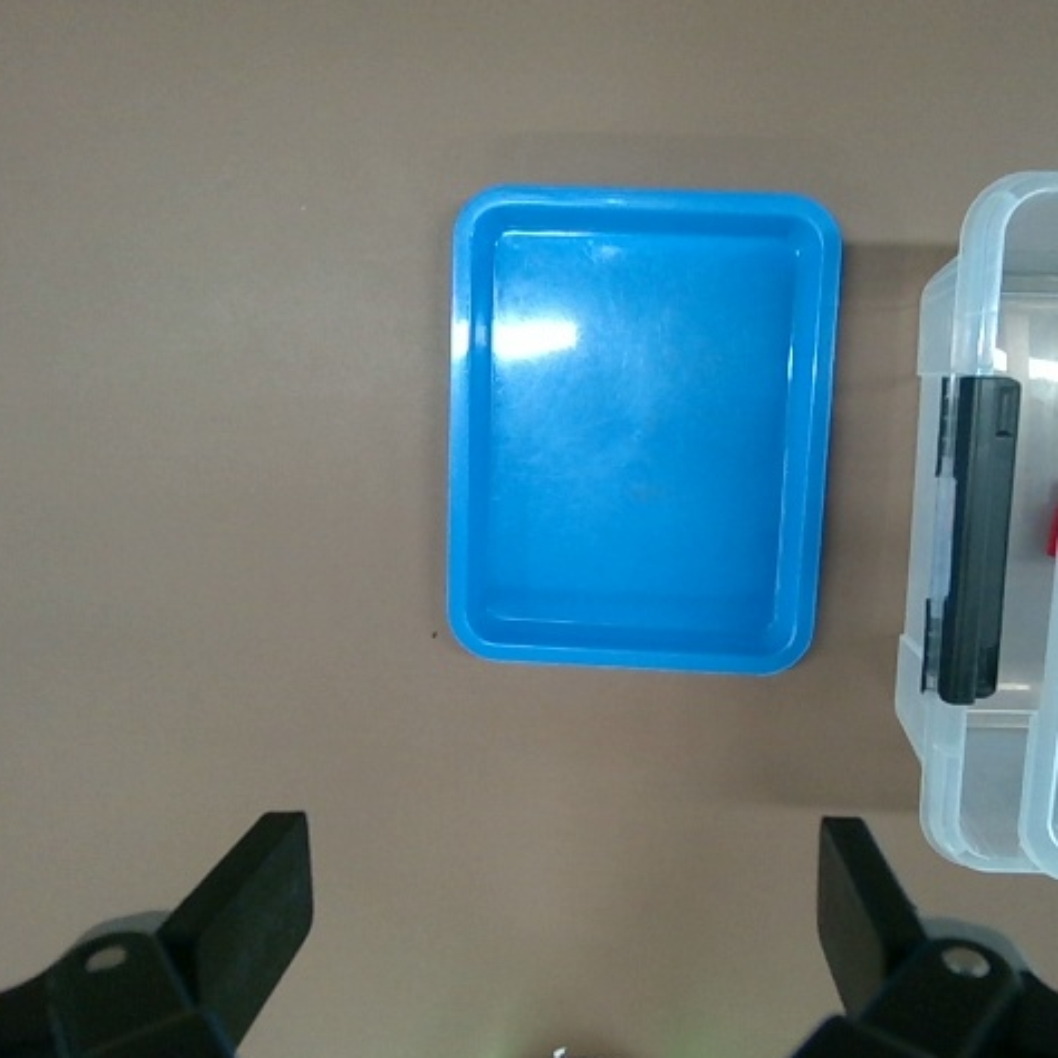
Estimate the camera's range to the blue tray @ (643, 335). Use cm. 61.9 centimetres
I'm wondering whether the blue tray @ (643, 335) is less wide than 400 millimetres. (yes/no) yes
